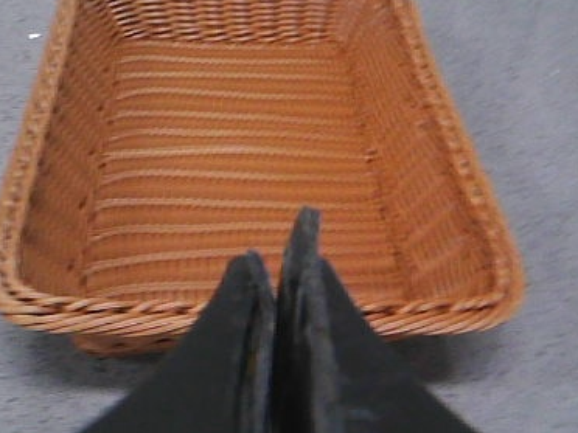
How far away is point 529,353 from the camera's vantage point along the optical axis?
1.345ft

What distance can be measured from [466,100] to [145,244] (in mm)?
283

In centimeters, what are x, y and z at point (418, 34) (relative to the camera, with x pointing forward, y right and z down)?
(50.2, 8.7, -12.2)

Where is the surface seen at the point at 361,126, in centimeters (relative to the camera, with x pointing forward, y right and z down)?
(51.3, 4.9, -6.1)

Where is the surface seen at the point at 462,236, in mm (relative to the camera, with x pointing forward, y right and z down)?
(389, 88, 10)

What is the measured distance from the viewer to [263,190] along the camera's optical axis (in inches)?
18.11

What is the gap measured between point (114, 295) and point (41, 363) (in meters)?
0.046

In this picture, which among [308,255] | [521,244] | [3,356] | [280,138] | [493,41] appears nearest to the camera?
[308,255]

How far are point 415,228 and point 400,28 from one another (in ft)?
0.521

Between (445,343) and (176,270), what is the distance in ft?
0.479

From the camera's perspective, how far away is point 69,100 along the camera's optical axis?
44.7cm

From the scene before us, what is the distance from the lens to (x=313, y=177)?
0.472m

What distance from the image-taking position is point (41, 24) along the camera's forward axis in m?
0.595

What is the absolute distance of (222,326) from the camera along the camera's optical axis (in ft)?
0.314

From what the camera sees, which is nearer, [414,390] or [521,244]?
[414,390]

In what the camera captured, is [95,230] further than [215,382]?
Yes

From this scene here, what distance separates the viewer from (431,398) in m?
0.081

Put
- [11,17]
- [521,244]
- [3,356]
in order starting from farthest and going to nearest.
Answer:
[11,17], [521,244], [3,356]

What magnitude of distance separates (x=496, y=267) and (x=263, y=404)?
287 millimetres

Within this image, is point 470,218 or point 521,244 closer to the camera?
point 470,218

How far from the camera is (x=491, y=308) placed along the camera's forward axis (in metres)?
0.345

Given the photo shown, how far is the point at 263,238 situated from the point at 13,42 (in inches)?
11.11

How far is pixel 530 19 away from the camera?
679 millimetres
